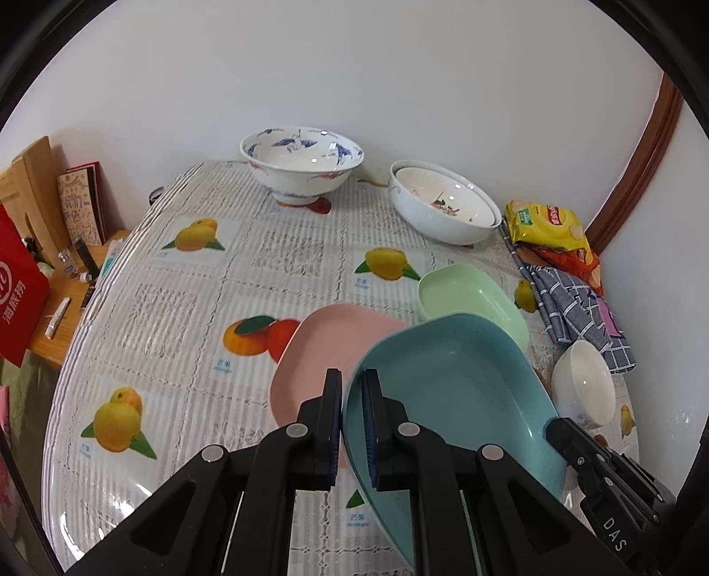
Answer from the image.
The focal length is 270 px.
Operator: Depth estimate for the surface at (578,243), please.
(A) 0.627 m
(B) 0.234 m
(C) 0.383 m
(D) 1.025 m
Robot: C
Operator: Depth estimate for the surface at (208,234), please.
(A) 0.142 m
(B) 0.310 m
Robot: B
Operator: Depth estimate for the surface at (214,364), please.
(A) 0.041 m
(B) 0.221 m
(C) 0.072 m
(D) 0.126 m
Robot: B
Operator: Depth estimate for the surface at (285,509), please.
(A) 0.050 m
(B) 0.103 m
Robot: A
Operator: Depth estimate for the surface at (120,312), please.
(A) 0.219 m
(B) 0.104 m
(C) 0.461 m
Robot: A
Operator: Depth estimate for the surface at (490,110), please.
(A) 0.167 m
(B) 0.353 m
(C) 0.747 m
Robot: B
